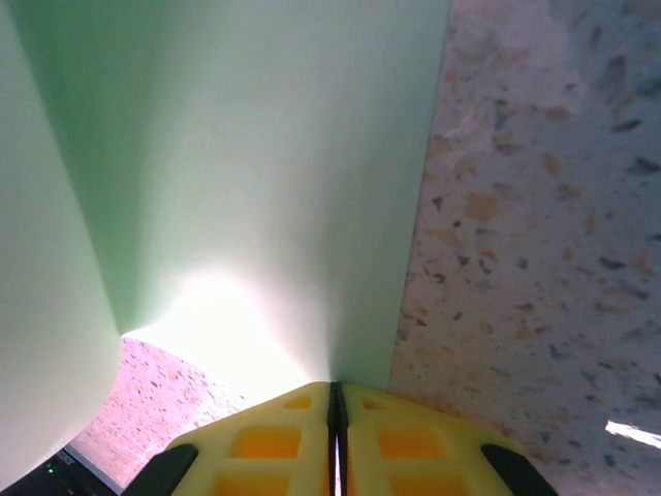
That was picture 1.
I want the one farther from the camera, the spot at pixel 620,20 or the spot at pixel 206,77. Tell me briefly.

That's the spot at pixel 206,77.

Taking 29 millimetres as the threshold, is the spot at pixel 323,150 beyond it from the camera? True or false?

true

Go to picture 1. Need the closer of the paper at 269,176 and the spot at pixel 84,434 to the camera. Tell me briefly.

The paper at 269,176.

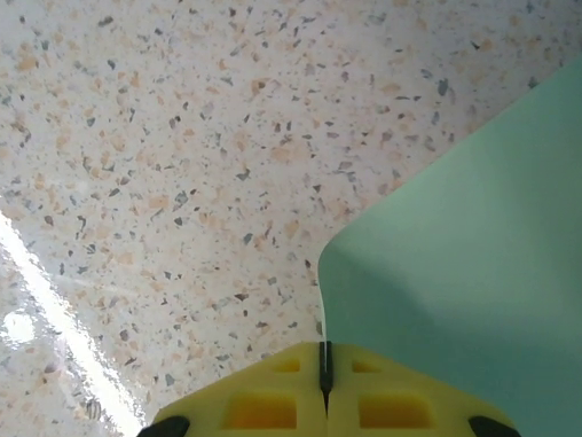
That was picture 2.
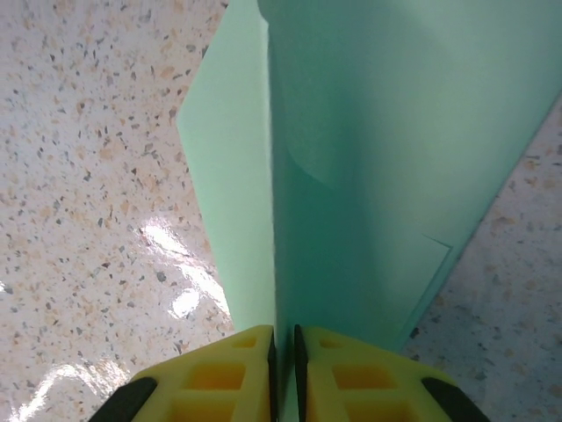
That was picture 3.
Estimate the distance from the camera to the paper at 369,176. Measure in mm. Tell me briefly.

Estimated at 96 millimetres.

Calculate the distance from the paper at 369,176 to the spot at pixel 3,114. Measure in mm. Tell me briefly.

Estimated: 142 millimetres.

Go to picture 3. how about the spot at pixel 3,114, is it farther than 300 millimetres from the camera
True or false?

false

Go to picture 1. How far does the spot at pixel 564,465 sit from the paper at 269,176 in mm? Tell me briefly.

It's about 70 millimetres.

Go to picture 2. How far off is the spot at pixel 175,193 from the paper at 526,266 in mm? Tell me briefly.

The distance is about 100 millimetres.

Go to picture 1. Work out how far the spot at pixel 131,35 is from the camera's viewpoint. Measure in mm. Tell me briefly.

Roughly 73 millimetres.

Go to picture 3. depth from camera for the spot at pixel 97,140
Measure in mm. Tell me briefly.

About 122 millimetres.

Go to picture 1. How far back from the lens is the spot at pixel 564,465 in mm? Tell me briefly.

Close to 67 millimetres.

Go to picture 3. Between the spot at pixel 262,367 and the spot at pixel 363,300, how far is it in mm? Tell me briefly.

It's about 41 millimetres.

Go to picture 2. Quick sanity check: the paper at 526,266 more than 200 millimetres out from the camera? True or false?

false

